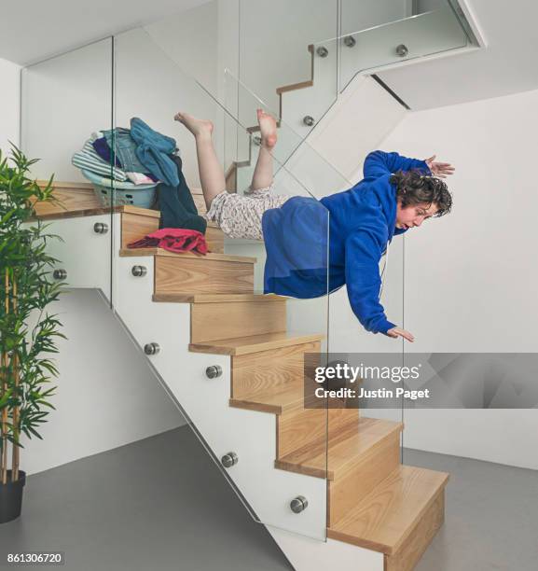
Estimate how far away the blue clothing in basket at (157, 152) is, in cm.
245.5
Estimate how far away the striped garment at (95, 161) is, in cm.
241.1
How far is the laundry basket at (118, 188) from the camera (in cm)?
241.2
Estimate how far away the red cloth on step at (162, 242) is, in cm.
234.6
